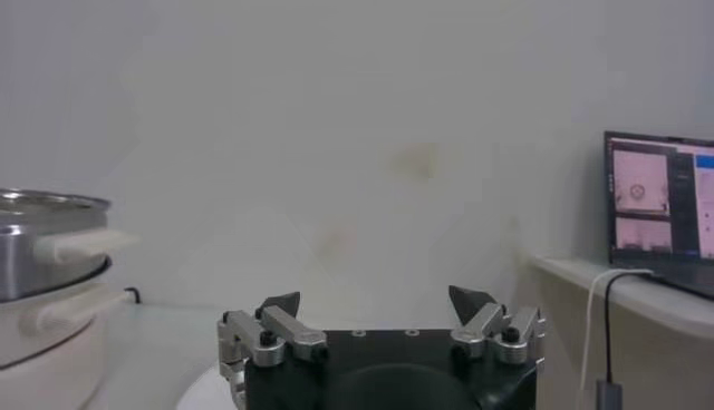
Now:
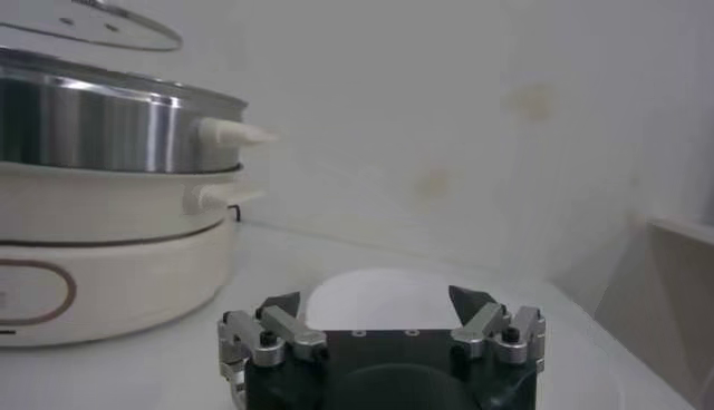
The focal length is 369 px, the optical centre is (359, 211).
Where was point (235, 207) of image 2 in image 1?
[133, 291]
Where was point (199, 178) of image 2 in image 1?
[44, 298]
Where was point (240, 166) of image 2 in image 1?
[106, 265]
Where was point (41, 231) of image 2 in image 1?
out of view
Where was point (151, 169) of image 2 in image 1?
out of view
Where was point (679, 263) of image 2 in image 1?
[561, 293]
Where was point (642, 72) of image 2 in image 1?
[502, 131]
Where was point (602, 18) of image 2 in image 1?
[463, 87]
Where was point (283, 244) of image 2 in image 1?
[184, 323]
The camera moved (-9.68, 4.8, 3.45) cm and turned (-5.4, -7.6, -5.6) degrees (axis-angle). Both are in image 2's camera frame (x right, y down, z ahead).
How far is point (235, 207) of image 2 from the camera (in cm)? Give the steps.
Match in image 1: (133, 291)
Lens distortion: small
Without the rotation = (133, 291) rotated by (5.4, 7.6, 5.6) degrees = (193, 233)
Parallax in x = 193 - 235 = -42 px
Pixels from centre = 193 - 359 = -166 px
Depth = (focal length * move right - pixels from centre * move ahead) / parallax = (369 * (-9.68) - (-166) * 3.45) / (-42) = (-3571.92 - (-572.7)) / (-42) = -2999.22 / (-42) = 71.4 cm
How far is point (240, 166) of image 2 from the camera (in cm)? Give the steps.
Match in image 1: (106, 265)
Lens distortion: small
Without the rotation = (106, 265) rotated by (5.4, 7.6, 5.6) degrees = (171, 207)
Parallax in x = 171 - 240 = -69 px
Pixels from centre = 171 - 359 = -188 px
Depth = (focal length * move right - pixels from centre * move ahead) / parallax = (369 * (-9.68) - (-188) * 3.45) / (-69) = (-3571.92 - (-648.6)) / (-69) = -2923.32 / (-69) = 42.4 cm
